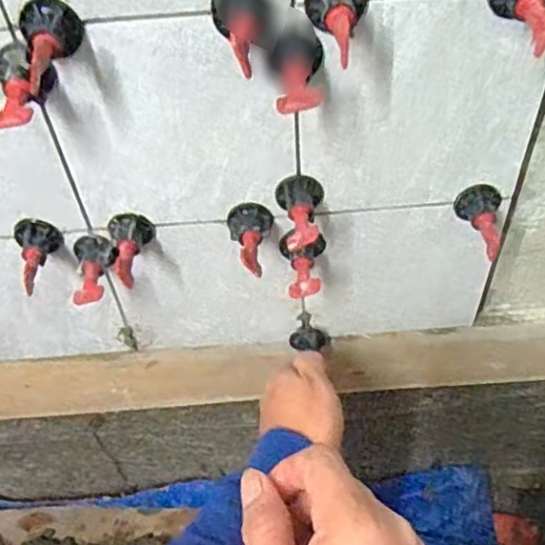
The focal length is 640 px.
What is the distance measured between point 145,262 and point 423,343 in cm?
26.5

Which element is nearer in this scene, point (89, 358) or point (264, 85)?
point (264, 85)

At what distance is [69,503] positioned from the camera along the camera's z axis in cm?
82.7

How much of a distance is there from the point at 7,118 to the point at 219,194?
148mm

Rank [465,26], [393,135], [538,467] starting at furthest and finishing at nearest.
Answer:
1. [538,467]
2. [393,135]
3. [465,26]

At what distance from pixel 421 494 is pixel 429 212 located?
49.6 cm

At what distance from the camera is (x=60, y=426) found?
707 mm

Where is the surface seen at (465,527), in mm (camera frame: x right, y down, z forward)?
(249, 329, 805)

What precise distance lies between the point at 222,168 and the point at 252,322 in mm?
170

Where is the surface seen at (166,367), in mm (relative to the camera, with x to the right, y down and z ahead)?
(-100, 89, 594)

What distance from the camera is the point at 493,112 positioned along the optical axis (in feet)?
1.314

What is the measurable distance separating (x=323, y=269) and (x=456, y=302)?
5.07 inches

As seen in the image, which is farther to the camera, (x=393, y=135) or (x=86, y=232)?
(x=86, y=232)

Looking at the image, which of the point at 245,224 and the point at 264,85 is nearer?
the point at 264,85

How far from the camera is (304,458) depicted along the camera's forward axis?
307 mm

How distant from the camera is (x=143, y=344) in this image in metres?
0.566

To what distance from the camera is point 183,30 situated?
351mm

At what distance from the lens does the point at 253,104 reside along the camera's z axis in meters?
0.385

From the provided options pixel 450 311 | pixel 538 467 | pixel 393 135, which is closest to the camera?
pixel 393 135

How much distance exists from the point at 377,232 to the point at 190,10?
208 millimetres

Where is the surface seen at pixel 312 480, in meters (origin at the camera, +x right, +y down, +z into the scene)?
(0.019, 0.098, 0.296)

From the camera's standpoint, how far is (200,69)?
0.368m

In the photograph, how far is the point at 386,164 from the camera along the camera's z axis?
0.427 metres
